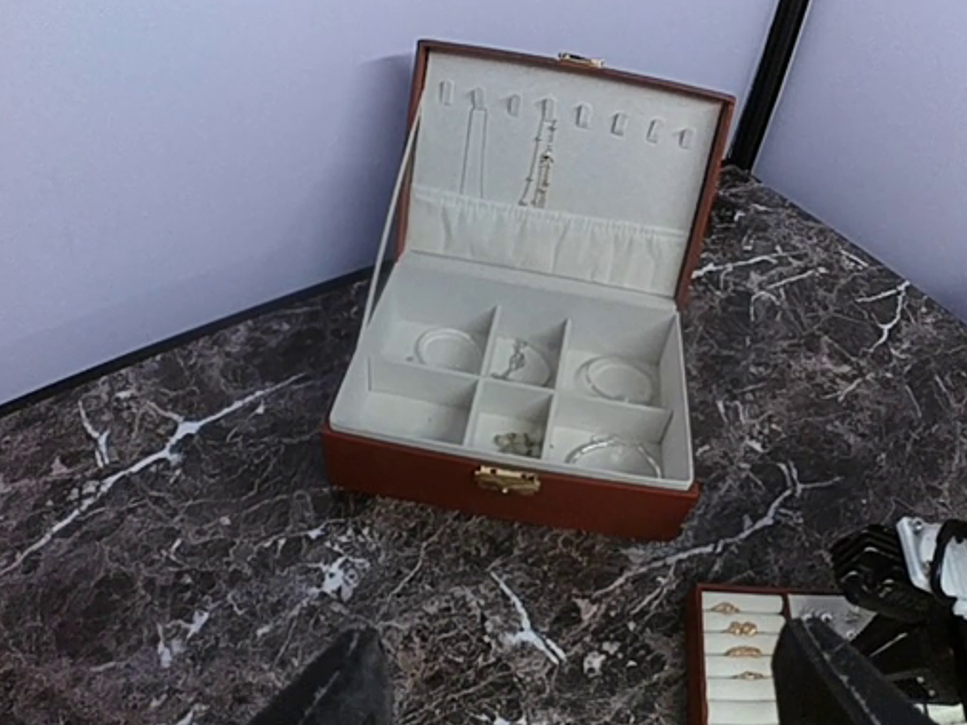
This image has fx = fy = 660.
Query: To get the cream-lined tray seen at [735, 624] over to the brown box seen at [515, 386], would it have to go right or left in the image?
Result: Left
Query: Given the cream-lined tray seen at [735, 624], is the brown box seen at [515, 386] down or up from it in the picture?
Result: Up
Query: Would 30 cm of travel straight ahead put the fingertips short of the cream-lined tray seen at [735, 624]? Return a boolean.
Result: False
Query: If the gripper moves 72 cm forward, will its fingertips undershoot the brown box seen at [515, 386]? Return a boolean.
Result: False
